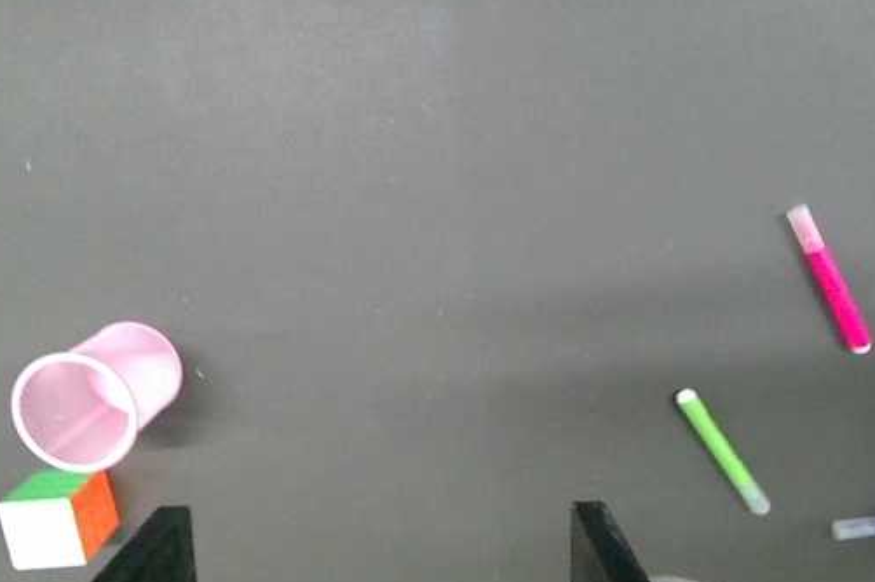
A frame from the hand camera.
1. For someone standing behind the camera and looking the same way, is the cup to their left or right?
Left
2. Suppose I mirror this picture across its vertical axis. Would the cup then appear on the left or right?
Right
